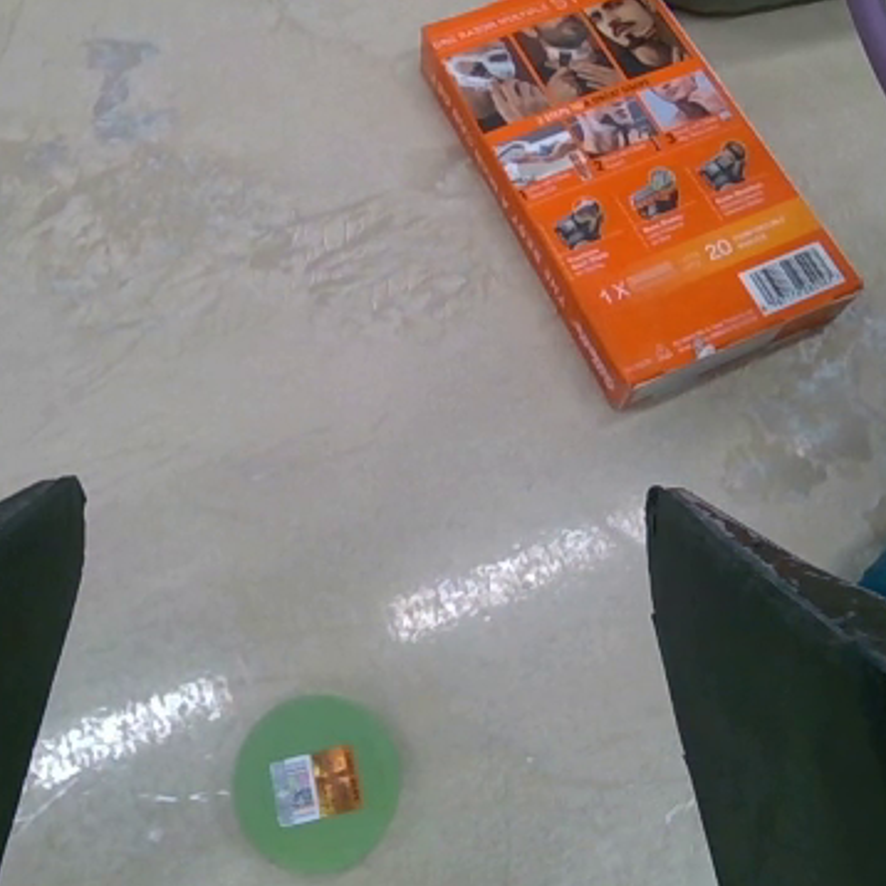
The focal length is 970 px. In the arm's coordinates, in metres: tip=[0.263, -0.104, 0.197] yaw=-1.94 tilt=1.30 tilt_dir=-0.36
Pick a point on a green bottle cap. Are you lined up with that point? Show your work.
Green bottle cap: pixel (318, 761)
Spot straight below the gripper: (396, 675)
Gap right in the picture ≈ -0.024 m
Gap up in the picture ≈ -0.027 m
Picture right, in the arm's axes = (cos(yaw), sin(yaw)) = (cos(-1.94), sin(-1.94)) = (-0.361, -0.933)
Picture up, in the arm's axes = (-sin(yaw), cos(yaw)) = (0.933, -0.361)
Move = gap right · picture right + gap up · picture up = -0.024 · (-0.361, -0.933) + (-0.027) · (0.933, -0.361) = (-0.017, 0.032) m
Target = tip + move = (0.263, -0.104) + (-0.017, 0.032) = (0.246, -0.072) m
Distance to move = √((-0.017)² + 0.032²) = 0.036 m
Lined up (within 0.02 m)? 0.036 ≥ 0.02, so no
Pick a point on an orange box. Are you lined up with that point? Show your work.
Orange box: pixel (676, 246)
Spot straight below the gripper: (396, 675)
Gap right in the picture ≈ 0.102 m
Gap up in the picture ≈ 0.146 m
Picture right, in the arm's axes = (cos(yaw), sin(yaw)) = (cos(-1.94), sin(-1.94)) = (-0.361, -0.933)
Picture up, in the arm's axes = (-sin(yaw), cos(yaw)) = (0.933, -0.361)
Move = gap right · picture right + gap up · picture up = 0.102 · (-0.361, -0.933) + 0.146 · (0.933, -0.361) = (0.099, -0.148) m
Target = tip + move = (0.263, -0.104) + (0.099, -0.148) = (0.362, -0.252) m
Distance to move = √(0.099² + (-0.148)²) = 0.178 m
Lined up (within 0.02 m)? 0.178 ≥ 0.02, so no
